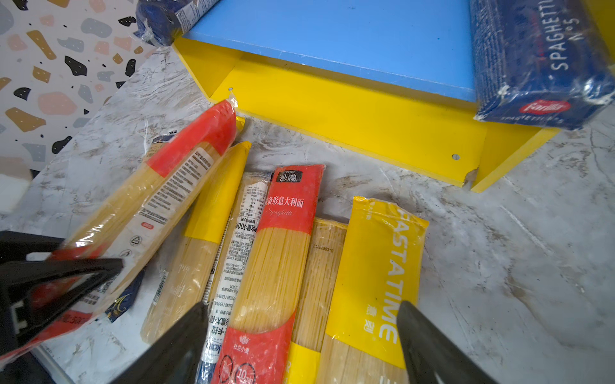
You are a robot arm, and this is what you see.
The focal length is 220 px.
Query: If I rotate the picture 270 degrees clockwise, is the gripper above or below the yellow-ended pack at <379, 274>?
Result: below
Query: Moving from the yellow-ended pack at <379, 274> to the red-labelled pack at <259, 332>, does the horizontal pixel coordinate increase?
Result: no
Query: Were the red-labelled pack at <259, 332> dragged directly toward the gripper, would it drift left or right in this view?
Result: right
